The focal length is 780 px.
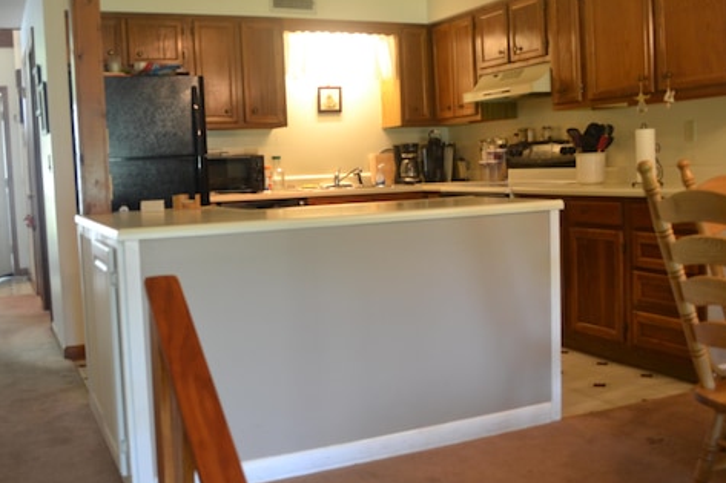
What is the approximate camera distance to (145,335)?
8.00ft

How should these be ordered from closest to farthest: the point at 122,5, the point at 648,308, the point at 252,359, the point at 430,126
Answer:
the point at 252,359 → the point at 648,308 → the point at 122,5 → the point at 430,126

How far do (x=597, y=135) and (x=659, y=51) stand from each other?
0.68m

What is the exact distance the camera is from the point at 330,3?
570 centimetres

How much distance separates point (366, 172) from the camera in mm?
6152

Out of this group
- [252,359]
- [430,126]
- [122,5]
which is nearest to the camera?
[252,359]

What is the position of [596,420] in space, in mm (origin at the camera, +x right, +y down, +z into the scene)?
(933, 719, 3193)

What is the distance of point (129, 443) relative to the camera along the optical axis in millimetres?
2485

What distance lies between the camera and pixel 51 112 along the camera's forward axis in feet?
14.4

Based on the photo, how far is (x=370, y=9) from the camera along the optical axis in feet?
19.1

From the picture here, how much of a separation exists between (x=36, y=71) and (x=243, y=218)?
3153 millimetres

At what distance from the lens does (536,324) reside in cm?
314

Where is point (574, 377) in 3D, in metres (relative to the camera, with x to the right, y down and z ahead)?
(1.03, 0.66, 3.86)

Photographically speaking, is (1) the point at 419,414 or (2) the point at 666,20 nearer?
(1) the point at 419,414

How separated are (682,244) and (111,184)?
2.60 meters

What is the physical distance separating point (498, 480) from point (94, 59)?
2.40 metres

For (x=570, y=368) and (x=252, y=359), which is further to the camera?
(x=570, y=368)

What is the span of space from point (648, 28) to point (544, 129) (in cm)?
124

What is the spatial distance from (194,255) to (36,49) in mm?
3233

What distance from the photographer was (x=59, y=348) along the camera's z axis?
4812 mm

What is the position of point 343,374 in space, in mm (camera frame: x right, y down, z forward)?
(-71, 469, 2759)

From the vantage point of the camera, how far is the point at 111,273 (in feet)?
8.23

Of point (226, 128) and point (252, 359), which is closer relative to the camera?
point (252, 359)
